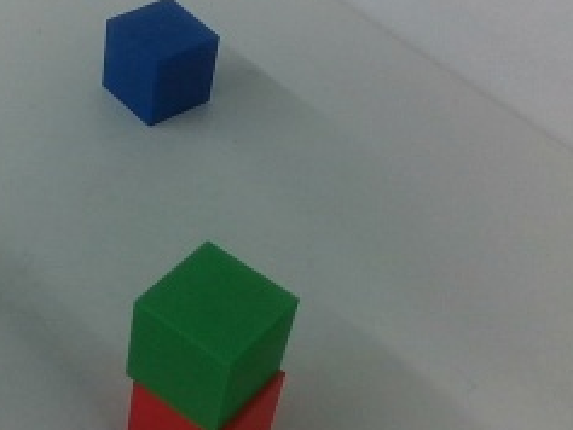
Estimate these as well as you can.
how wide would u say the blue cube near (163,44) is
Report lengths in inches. The blue cube near (163,44): about 3.1 inches.
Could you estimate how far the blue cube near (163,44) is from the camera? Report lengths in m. Roughly 0.652 metres.
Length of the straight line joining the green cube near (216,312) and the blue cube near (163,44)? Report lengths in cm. Best guess: 25.7 centimetres.
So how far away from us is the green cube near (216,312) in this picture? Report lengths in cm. 44.6 centimetres or so.
